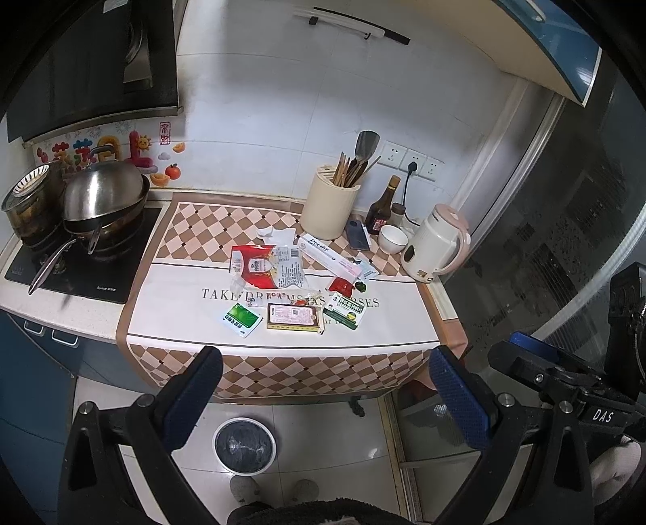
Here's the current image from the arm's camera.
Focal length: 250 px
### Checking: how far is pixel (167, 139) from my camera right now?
Depth: 602 mm.

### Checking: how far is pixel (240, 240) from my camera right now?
Depth: 719 mm.

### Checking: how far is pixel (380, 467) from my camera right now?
Depth: 994 mm.

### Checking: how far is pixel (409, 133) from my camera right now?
Depth: 709 mm.

